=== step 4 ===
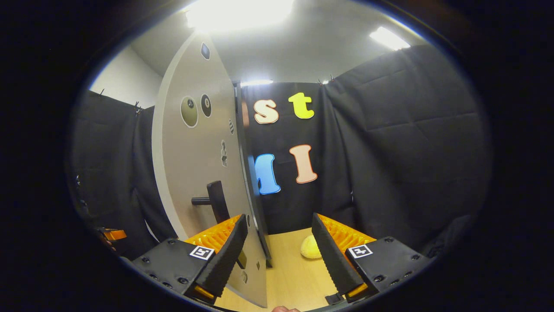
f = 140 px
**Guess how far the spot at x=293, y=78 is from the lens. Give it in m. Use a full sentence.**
The distance between the lens and the spot at x=293, y=78 is 1.130 meters.

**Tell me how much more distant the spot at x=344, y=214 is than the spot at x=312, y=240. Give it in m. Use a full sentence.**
Behind the spot at x=312, y=240, at a greater camera distance, sits the spot at x=344, y=214, by 0.313 meters.

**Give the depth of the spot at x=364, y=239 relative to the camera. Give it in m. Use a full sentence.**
The camera's distance to the spot at x=364, y=239 comes out to 0.080 meters.

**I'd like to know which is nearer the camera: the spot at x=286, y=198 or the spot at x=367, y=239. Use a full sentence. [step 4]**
In the comparison between the spot at x=286, y=198 and the spot at x=367, y=239, the closer to the camera is the spot at x=367, y=239.

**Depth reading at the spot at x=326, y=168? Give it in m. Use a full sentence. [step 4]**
The scene depth at the spot at x=326, y=168 is 1.003 meters.

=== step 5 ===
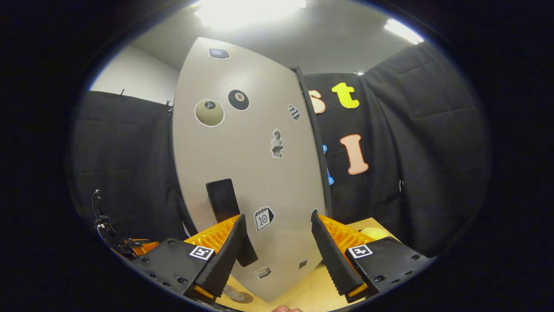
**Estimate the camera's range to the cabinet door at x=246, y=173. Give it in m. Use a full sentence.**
The cabinet door at x=246, y=173 has a depth from the camera of 0.199 meters.

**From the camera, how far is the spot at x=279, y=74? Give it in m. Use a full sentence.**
The range from the camera to the spot at x=279, y=74 is 0.324 meters.

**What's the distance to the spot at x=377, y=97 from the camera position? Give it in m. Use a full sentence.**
The photo places the spot at x=377, y=97 at a depth of 0.810 meters.

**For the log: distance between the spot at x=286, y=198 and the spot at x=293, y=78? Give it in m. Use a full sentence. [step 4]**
The segment joining the spot at x=286, y=198 and the spot at x=293, y=78 has a length of 1.213 meters.

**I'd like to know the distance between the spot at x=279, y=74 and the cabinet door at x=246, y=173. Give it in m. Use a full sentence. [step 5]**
The segment joining the spot at x=279, y=74 and the cabinet door at x=246, y=173 has a length of 0.324 meters.

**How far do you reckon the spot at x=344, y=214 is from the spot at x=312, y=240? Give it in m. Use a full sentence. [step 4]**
The distance separating the spot at x=344, y=214 and the spot at x=312, y=240 is roughly 0.465 meters.

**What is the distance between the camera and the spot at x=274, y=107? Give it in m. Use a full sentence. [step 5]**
The scene depth at the spot at x=274, y=107 is 0.275 meters.

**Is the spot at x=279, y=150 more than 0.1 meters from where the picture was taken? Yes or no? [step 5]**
Yes

